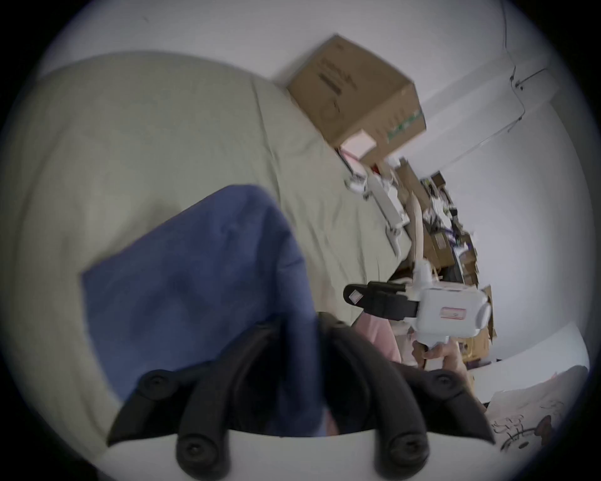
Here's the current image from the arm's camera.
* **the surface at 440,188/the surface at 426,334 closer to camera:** The surface at 426,334
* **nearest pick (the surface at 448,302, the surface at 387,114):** The surface at 448,302
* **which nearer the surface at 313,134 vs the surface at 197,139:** The surface at 197,139
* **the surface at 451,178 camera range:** 77.9 inches
